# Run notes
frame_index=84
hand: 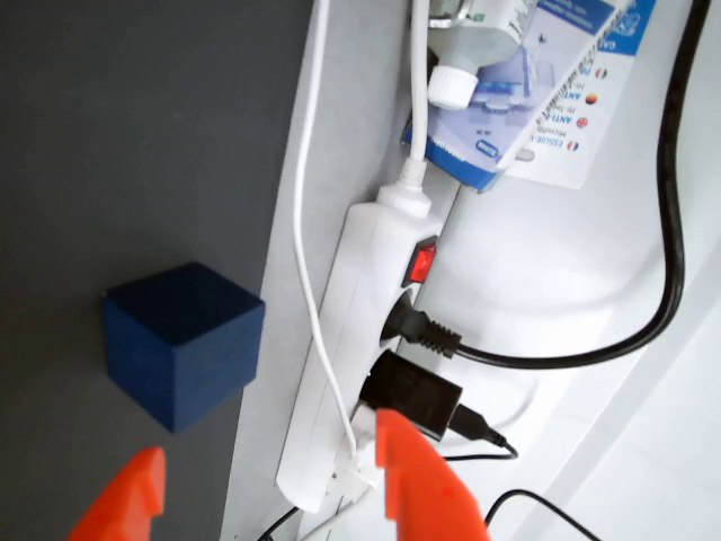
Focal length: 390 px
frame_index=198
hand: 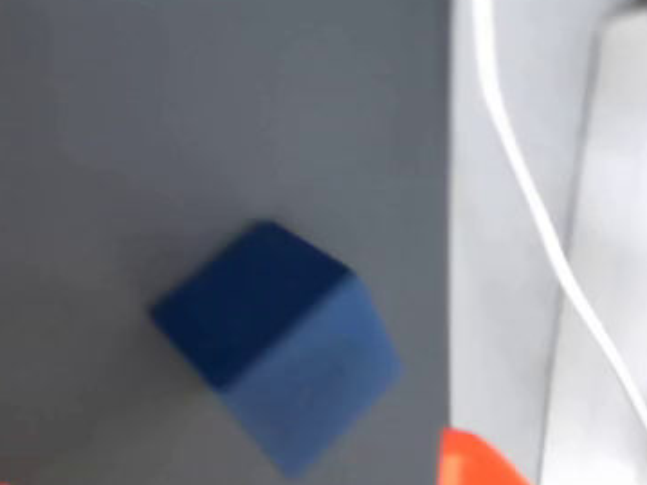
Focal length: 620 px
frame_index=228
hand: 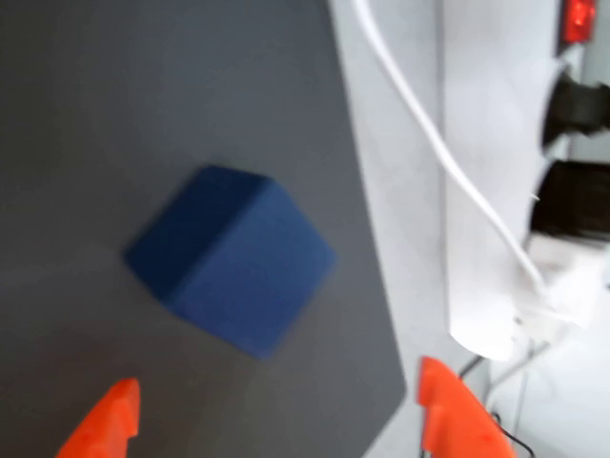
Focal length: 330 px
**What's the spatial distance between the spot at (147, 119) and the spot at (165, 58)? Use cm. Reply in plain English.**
A string stretched from the spot at (147, 119) to the spot at (165, 58) would measure 2.6 cm.

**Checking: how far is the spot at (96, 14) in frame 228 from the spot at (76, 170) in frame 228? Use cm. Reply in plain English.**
In the real scene, the spot at (96, 14) in frame 228 and the spot at (76, 170) in frame 228 are separated by 5.6 cm, point to point.

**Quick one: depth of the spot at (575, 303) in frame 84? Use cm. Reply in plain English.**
In camera coordinates, the spot at (575, 303) in frame 84 has a depth of 40.3 cm.

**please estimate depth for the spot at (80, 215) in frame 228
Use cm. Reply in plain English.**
From where the picture was taken, the spot at (80, 215) in frame 228 is about 12.5 cm away.

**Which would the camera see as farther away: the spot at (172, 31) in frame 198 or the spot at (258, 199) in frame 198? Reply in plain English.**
Of the two, the spot at (172, 31) in frame 198 and the spot at (258, 199) in frame 198, the farther is the spot at (258, 199) in frame 198.

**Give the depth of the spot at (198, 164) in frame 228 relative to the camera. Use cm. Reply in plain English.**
The z-distance from the camera to the spot at (198, 164) in frame 228 is 15.1 cm.

